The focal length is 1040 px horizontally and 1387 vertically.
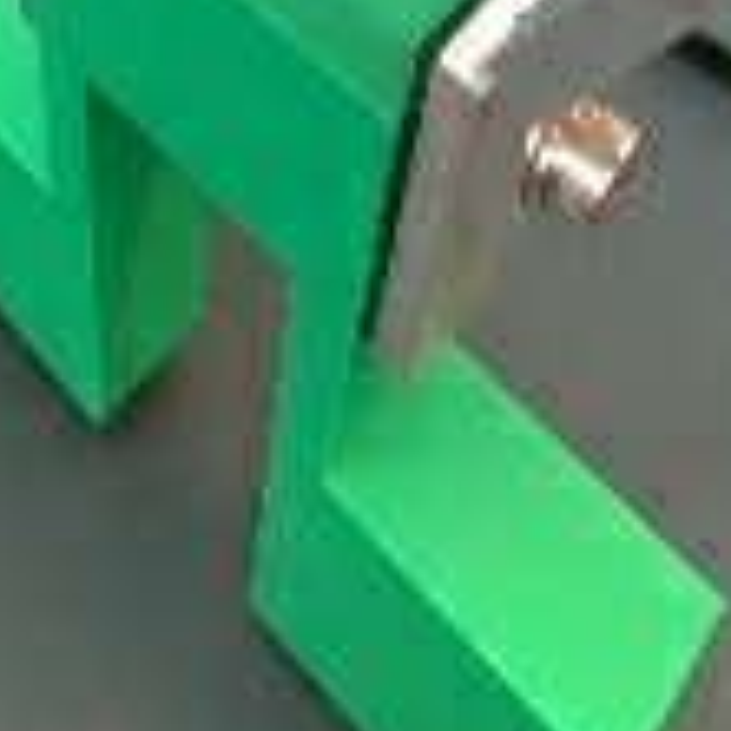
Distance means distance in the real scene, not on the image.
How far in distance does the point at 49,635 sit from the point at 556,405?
11.2 centimetres

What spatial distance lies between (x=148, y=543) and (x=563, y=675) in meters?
0.085

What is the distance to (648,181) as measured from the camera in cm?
26.7

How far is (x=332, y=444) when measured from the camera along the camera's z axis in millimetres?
156

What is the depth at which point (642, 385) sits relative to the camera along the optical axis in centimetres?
23.7

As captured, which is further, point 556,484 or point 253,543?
point 253,543

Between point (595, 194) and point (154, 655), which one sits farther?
point (154, 655)

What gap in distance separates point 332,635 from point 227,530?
0.113 ft

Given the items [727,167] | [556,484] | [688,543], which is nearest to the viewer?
[556,484]

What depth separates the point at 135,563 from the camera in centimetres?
20.0

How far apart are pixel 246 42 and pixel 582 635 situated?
81 mm

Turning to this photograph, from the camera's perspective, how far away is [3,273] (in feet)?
0.675

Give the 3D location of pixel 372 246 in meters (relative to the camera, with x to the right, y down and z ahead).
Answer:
(0.000, -0.011, 0.129)

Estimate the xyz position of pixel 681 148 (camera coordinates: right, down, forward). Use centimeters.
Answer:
(7.7, -4.1, 27.4)

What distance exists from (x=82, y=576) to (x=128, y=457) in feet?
0.074

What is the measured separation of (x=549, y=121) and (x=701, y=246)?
15.9 centimetres

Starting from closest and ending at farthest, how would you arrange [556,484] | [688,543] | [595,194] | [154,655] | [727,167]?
[595,194]
[556,484]
[154,655]
[688,543]
[727,167]

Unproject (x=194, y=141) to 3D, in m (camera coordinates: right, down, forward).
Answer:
(-0.024, -0.024, 0.143)

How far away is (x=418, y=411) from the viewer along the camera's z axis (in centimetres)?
17.1

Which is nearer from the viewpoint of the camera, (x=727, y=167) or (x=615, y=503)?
(x=615, y=503)

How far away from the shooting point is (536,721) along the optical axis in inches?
5.98

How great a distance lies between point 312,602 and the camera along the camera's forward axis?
0.597ft

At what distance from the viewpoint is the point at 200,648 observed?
0.193 meters
